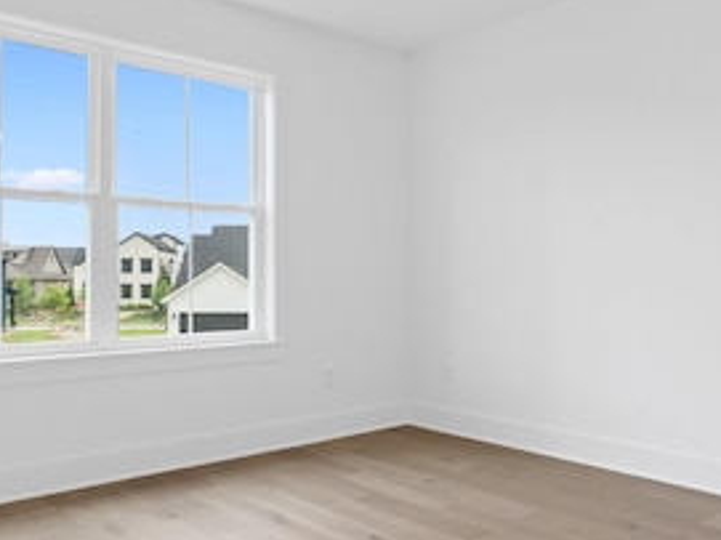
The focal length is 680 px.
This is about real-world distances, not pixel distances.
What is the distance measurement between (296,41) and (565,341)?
2543 mm

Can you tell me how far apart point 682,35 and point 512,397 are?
2291 millimetres

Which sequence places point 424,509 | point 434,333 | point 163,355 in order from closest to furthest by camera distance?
point 424,509, point 163,355, point 434,333

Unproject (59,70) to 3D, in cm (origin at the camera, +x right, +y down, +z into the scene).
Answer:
(-157, -104, 363)

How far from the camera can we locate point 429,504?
322 cm

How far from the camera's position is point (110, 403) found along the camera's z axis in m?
3.62

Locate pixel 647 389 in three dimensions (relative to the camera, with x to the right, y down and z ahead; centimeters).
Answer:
(155, 65, 366)

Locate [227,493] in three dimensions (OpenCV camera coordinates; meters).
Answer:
(-0.66, 1.11, 3.39)

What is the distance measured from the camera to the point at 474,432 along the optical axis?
14.8 feet

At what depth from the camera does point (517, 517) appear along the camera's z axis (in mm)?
3035

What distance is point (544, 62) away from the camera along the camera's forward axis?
4.22 meters

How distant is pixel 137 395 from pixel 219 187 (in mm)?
1337

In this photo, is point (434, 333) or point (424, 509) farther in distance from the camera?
point (434, 333)

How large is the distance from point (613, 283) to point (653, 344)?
405 millimetres

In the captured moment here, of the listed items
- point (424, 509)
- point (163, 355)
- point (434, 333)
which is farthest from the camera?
point (434, 333)

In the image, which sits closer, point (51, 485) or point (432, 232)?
point (51, 485)

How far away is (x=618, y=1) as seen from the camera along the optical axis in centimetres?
383

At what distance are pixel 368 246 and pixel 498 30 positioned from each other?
167 cm

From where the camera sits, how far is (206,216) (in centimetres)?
416

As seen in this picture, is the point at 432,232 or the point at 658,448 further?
the point at 432,232

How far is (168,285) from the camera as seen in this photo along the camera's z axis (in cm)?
403

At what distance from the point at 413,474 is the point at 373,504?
1.69ft

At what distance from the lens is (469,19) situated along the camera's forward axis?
4438 millimetres
